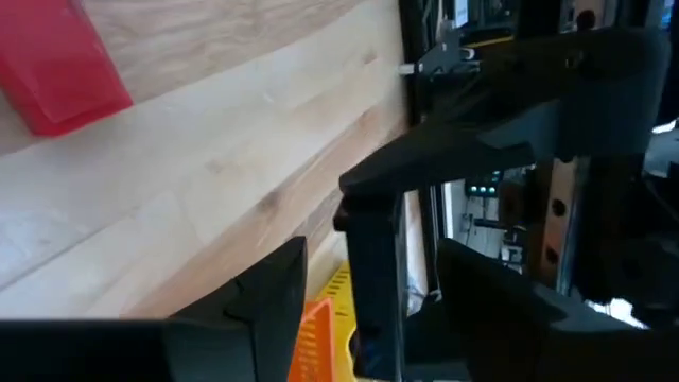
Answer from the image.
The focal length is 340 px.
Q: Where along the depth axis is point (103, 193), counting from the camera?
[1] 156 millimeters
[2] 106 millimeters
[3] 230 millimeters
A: 1
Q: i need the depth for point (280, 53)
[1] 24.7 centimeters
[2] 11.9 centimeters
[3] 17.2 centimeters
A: 1
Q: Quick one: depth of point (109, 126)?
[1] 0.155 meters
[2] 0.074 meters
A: 1
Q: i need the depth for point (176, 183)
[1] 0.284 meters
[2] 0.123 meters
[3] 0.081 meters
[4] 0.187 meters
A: 4
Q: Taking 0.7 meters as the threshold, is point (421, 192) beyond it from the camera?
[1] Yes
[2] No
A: 2
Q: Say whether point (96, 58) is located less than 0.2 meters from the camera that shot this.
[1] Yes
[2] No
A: 1
